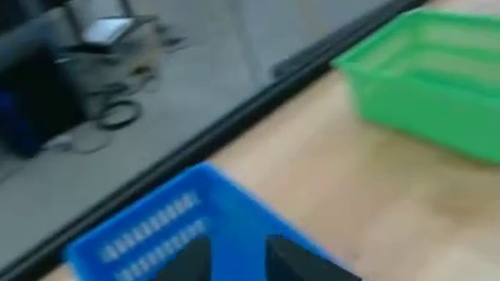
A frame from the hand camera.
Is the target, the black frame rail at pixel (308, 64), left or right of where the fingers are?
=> Relative to the end effector, the black frame rail at pixel (308, 64) falls on the right.
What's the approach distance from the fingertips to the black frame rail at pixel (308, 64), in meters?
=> In the gripper's forward direction, the gap from the tips to the black frame rail at pixel (308, 64) measures 0.353 m.
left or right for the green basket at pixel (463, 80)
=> Aligning the TCP with the green basket at pixel (463, 80) requires a shift to the right.
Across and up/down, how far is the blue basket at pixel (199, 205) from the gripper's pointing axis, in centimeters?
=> In gripper coordinates, pointing the fingers straight at the blue basket at pixel (199, 205) calls for a shift of 1.0 cm left and 5.5 cm down.
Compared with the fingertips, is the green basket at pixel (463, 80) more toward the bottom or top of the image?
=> The green basket at pixel (463, 80) is nearer the top of the image than the fingertips.
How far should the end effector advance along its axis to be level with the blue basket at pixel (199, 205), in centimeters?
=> Projected onto the approach axis, the distance from the fingertips to the blue basket at pixel (199, 205) comes to 17.3 cm.
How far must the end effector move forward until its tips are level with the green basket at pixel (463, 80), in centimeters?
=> Along the tool axis, the green basket at pixel (463, 80) sits beyond the tool tip by 26.6 cm.
